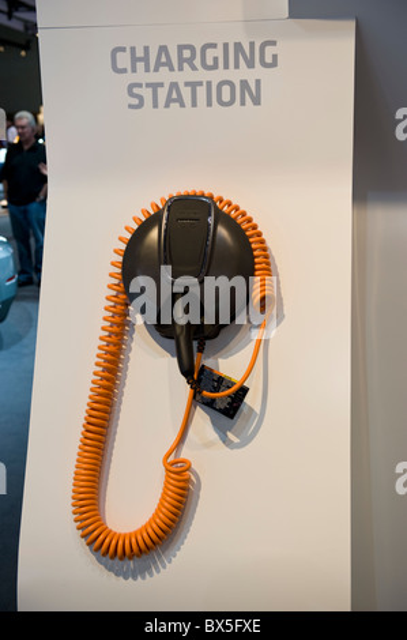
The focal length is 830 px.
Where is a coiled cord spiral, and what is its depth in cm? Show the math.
Position in the image: (108, 401)
Edges: (97, 550), (211, 194)
Apparent span = √((211 - 97)² + (550 - 194)²) = 374 px
True span ≈ 78.0 cm
Depth = focal length · true span / apparent span = 830 · 78.0 / 374 = 173.1 cm
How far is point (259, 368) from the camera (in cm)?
175.6
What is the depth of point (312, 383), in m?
1.744
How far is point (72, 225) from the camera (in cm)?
182.9
